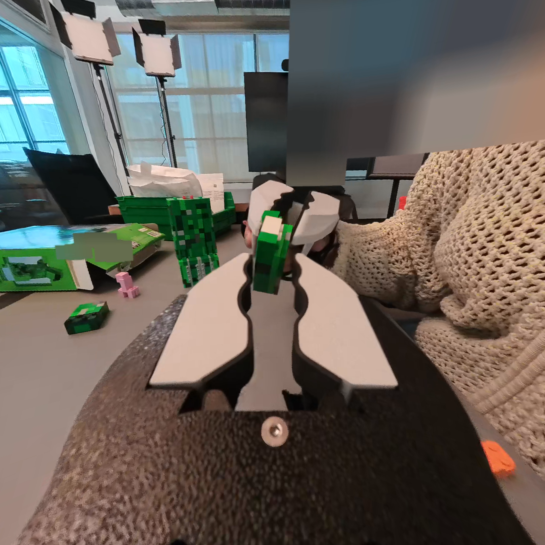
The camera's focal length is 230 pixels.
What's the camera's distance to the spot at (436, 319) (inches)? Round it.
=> 11 inches.
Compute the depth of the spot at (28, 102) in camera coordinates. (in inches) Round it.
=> 130 inches.
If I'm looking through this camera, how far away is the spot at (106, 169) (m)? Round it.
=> 3.68 metres.
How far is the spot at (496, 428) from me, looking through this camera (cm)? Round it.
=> 17 centimetres.
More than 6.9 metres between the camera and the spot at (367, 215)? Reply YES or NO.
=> NO.
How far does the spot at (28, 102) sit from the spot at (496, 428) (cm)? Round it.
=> 548 centimetres.
